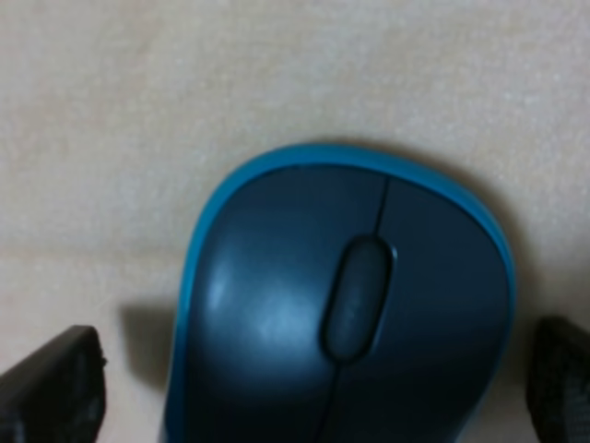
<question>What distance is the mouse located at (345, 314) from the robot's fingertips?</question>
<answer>30mm</answer>
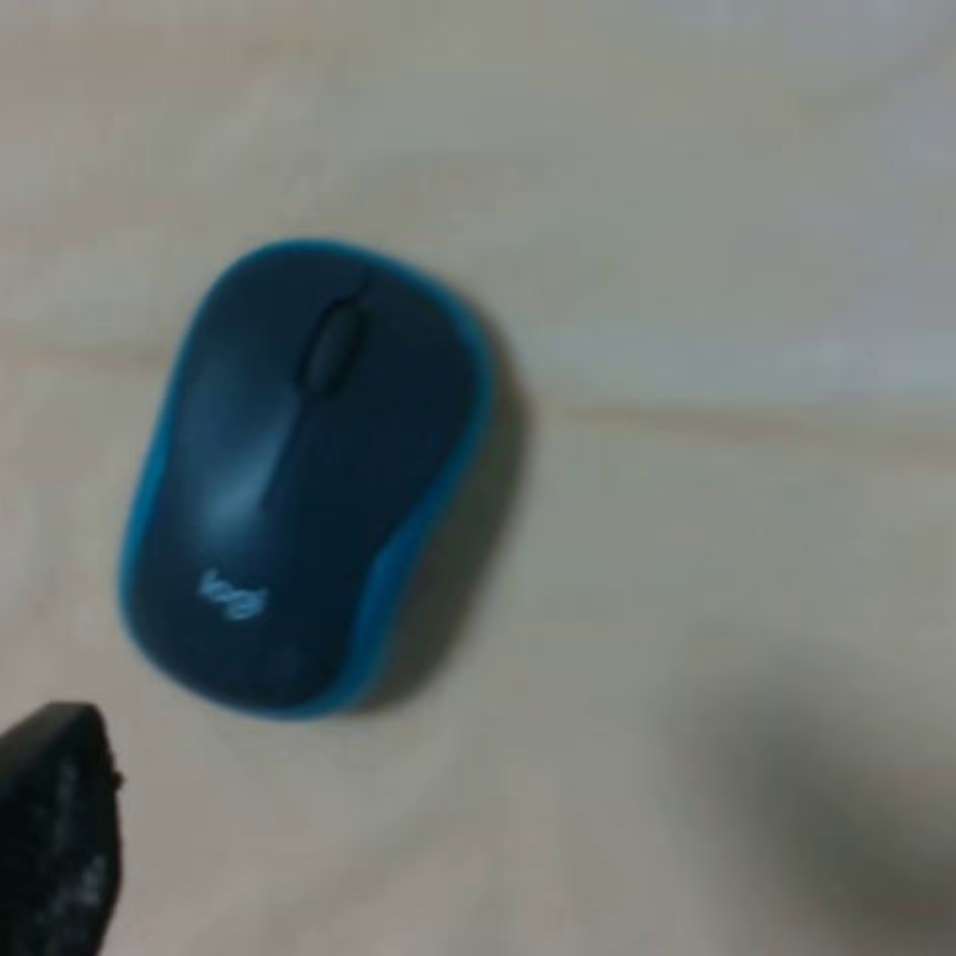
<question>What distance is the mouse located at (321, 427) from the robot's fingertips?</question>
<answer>116mm</answer>
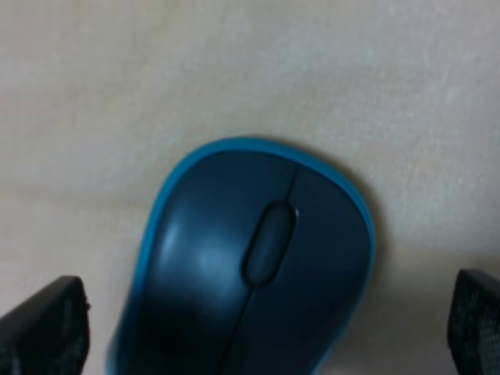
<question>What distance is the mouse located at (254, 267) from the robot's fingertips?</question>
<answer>12mm</answer>
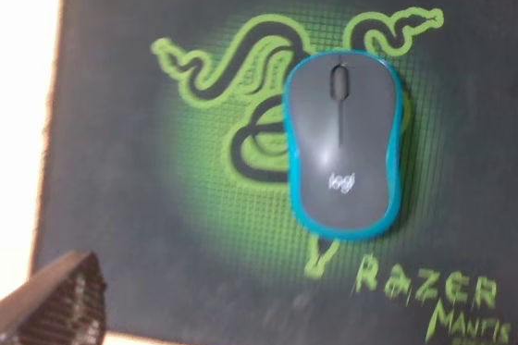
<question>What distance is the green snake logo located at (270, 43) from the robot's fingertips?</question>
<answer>206mm</answer>
